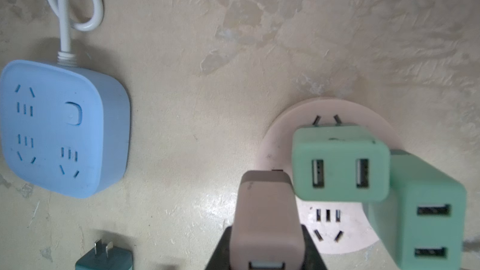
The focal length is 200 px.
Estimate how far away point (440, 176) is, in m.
0.085
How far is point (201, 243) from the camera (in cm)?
19.2
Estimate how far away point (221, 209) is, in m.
0.183
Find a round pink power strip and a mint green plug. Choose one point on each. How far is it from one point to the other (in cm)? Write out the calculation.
Round pink power strip: at (336, 223), depth ≈ 13.7 cm
Mint green plug: at (340, 159), depth ≈ 8.6 cm
Gap in the image plane ≈ 5.1 cm
Depth gap = 13.7 − 8.6 = 5.1 cm
Straight-line distance = √(gap in the image plane² + depth gap²) = √(5.1² + 5.1²) = 7.2 cm
